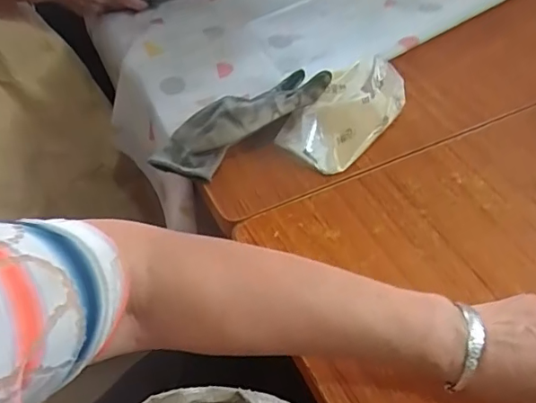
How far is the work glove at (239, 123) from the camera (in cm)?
58.0
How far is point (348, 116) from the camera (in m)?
0.530
